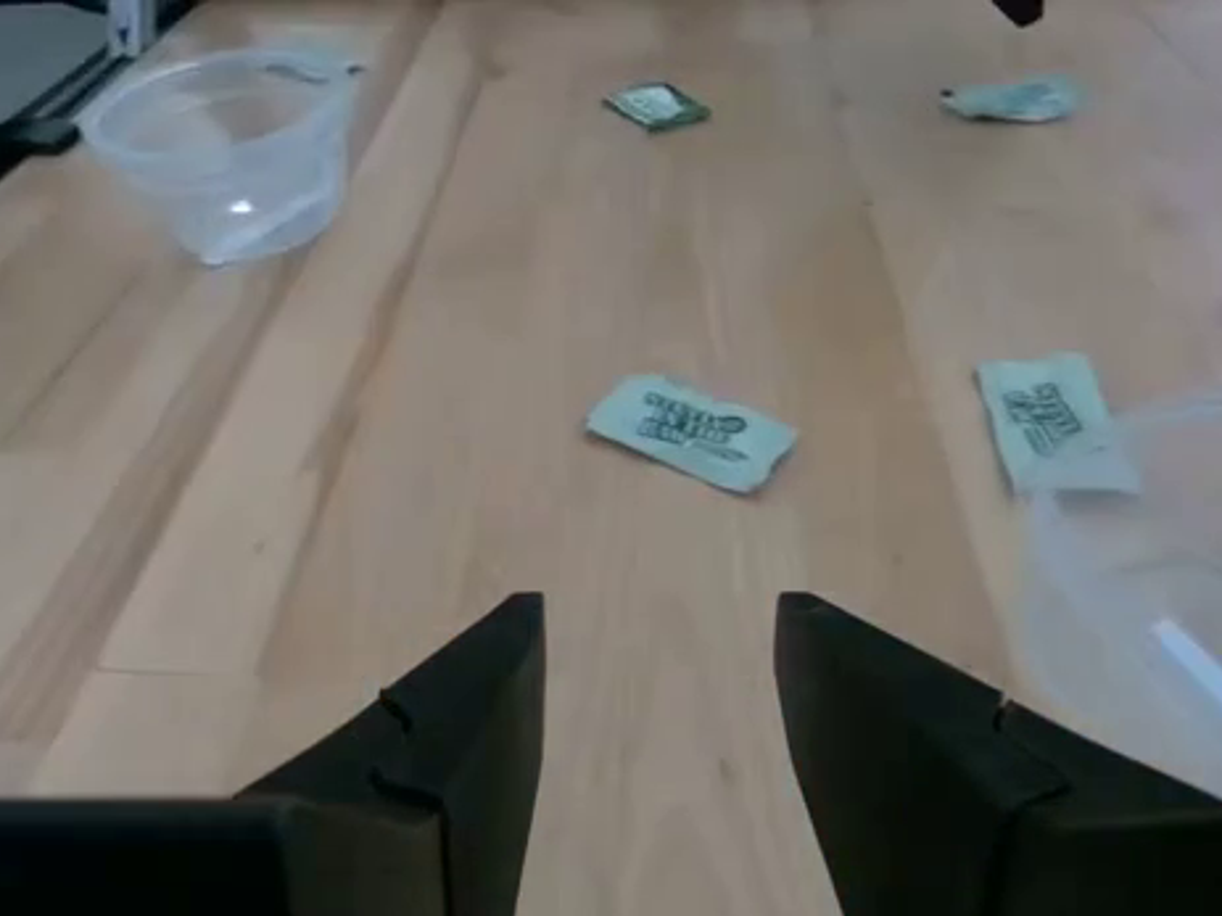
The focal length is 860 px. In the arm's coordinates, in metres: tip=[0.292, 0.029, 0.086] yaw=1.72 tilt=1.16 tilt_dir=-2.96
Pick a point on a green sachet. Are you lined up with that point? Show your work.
Green sachet: pixel (708, 436)
Spot straight below the gripper: (664, 898)
Offset right in the image ~ 0.023 m
Offset up in the image ~ 0.136 m
Image right, in the arm's axes = (cos(yaw), sin(yaw)) = (cos(1.72), sin(1.72)) = (-0.149, 0.989)
Image up, in the arm's axes = (-sin(yaw), cos(yaw)) = (-0.989, -0.149)
Move = offset right * image right + offset up * image up = 0.023 * (-0.149, 0.989) + 0.136 * (-0.989, -0.149) = (-0.138, 0.002) m
New position = tip + move = (0.292, 0.029) + (-0.138, 0.002) = (0.154, 0.031) m
Distance to move = sqrt((-0.138)**2 + 0.002**2) = 0.138 m
Lined up (within 0.02 m)? 0.138 >= 0.02, so no
